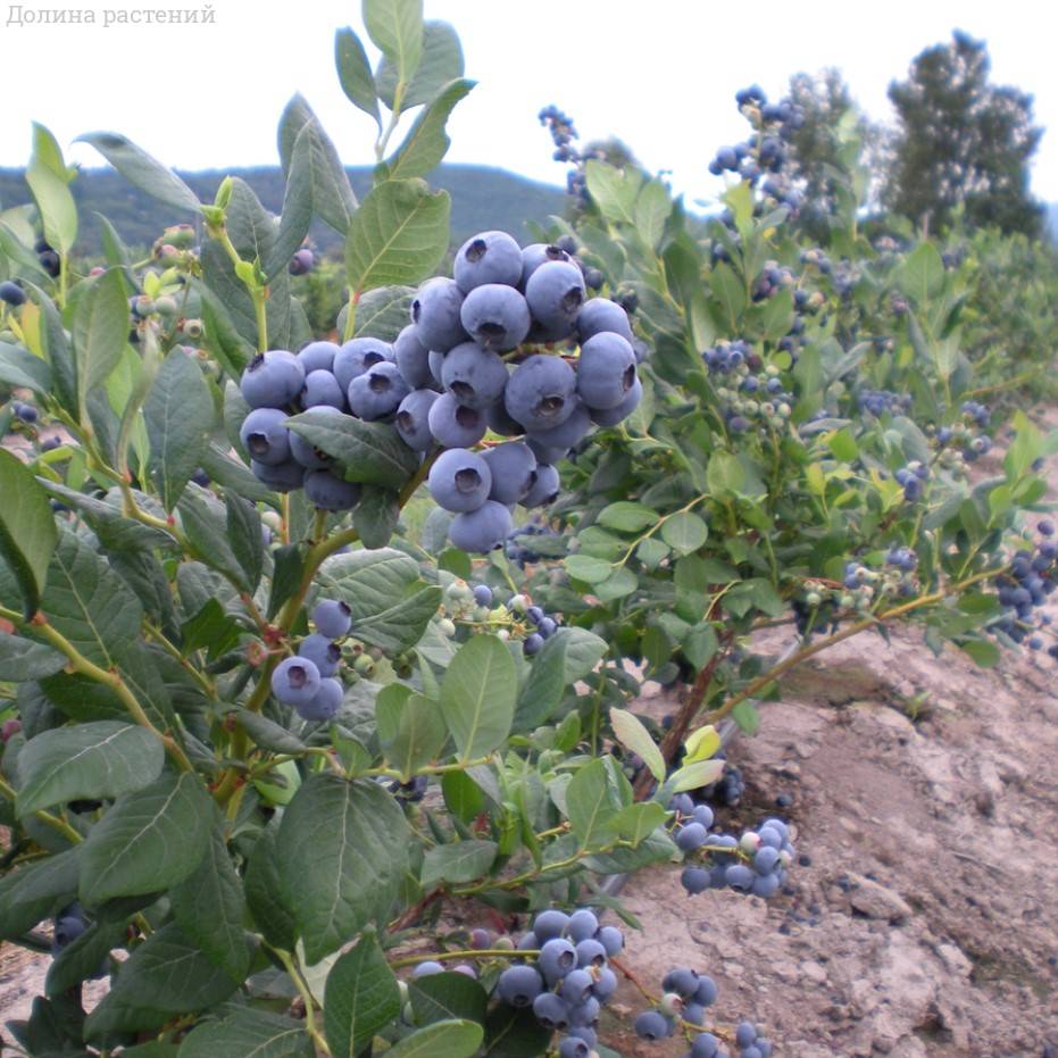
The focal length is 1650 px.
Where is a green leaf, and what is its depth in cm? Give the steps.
Location: (341, 859)
Endpoints: (325, 955), (352, 782)
Span in pixels = √((352 - 325)² + (955 - 782)²) = 175 px
Real span ≈ 4.6 cm
Distance from the camera = focal length × real span / span in pixels = 1650 × 4.6 / 175 = 43.4 cm
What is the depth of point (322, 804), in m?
0.446
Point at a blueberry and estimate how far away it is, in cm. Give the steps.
Location: (541, 392)
Endpoints: (523, 425), (560, 358)
Span in pixels = √((560 - 523)² + (425 - 358)²) = 77 px
Real span ≈ 1.7 cm
Distance from the camera = focal length × real span / span in pixels = 1650 × 1.7 / 77 = 36.4 cm
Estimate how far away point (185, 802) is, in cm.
43.3
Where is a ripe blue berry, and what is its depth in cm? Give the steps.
Location: (488, 261)
Endpoints: (452, 273), (521, 250)
Span in pixels = √((521 - 452)² + (273 - 250)²) = 73 px
Real span ≈ 1.6 cm
Distance from the camera = focal length × real span / span in pixels = 1650 × 1.6 / 73 = 36.2 cm
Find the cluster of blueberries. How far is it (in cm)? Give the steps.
Location: (461, 385)
Endpoints: (247, 450), (632, 338)
Span in pixels = √((632 - 247)² + (450 - 338)²) = 401 px
Real span ≈ 9.3 cm
Distance from the camera = focal length × real span / span in pixels = 1650 × 9.3 / 401 = 38.3 cm
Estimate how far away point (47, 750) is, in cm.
40.1
